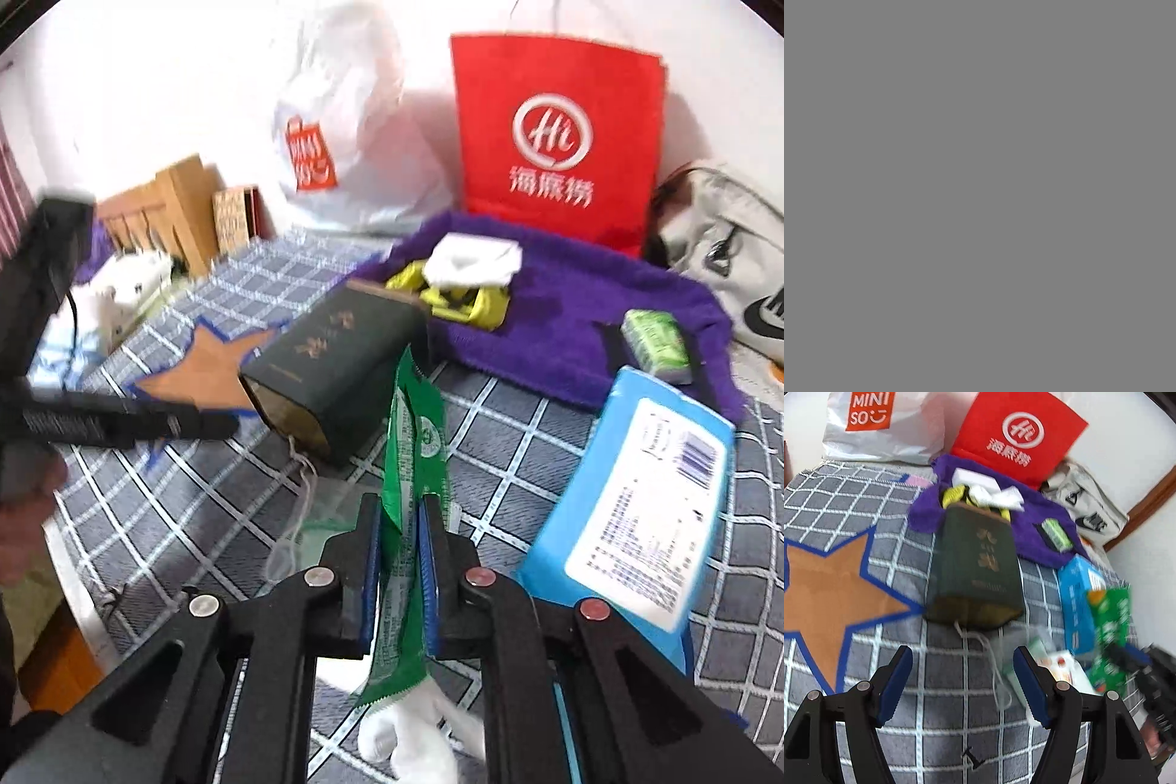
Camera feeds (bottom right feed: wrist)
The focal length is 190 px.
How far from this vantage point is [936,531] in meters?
0.22

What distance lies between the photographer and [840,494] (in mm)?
187

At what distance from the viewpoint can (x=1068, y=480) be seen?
0.38m

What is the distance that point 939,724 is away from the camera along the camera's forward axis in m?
0.13

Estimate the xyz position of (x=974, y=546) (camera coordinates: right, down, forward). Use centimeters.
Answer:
(-0.5, -3.6, 15.9)

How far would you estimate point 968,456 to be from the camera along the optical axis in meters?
0.33

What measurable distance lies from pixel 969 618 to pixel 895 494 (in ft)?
0.70

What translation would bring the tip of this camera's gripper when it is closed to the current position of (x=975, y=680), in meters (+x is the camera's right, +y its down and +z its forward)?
(0.009, 0.044, 0.036)

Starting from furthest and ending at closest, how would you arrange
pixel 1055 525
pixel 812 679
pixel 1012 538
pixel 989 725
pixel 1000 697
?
pixel 1055 525 > pixel 1012 538 > pixel 1000 697 > pixel 989 725 > pixel 812 679

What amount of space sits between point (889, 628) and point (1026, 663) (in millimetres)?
121

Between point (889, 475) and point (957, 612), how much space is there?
26.9cm

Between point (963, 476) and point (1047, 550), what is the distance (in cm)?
18.3

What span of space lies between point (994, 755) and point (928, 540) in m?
0.25

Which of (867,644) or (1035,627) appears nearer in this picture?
(867,644)

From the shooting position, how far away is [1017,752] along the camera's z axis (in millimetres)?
141

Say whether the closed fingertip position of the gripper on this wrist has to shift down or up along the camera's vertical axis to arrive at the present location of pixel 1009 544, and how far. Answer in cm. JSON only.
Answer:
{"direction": "up", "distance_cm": 8.9}

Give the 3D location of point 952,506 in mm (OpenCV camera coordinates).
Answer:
(-26, -85, 179)

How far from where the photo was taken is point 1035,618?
9.37 inches

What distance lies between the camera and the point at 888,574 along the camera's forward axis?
0.554 ft

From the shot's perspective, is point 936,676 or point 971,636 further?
point 971,636

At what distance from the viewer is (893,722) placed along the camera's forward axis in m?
0.11

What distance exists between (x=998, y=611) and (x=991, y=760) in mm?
154

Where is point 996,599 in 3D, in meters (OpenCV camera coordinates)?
(0.012, 0.009, 0.142)

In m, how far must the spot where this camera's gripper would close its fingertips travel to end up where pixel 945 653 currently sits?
0.04

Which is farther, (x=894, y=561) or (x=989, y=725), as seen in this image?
(x=894, y=561)

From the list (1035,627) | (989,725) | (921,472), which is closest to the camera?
(989,725)

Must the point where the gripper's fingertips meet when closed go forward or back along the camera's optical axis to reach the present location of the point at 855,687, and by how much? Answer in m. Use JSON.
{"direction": "back", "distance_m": 0.065}
